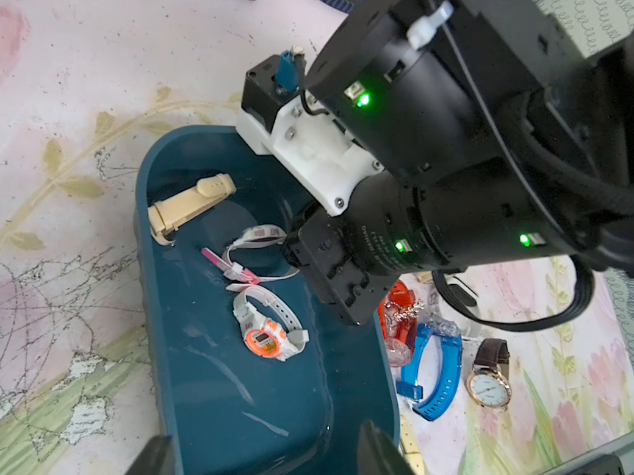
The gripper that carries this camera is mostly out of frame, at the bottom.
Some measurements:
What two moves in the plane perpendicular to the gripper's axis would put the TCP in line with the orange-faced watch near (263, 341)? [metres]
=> Left: 0.003 meters and down: 0.116 meters.
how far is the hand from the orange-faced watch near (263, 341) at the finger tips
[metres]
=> Roughly 0.204 meters.
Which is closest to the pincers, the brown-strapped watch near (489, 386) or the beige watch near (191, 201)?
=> The beige watch.
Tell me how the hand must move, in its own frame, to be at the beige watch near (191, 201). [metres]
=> Left: 0.052 meters, down: 0.026 meters and forward: 0.198 meters.
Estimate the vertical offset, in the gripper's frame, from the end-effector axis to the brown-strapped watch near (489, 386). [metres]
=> Down: 0.231 meters.
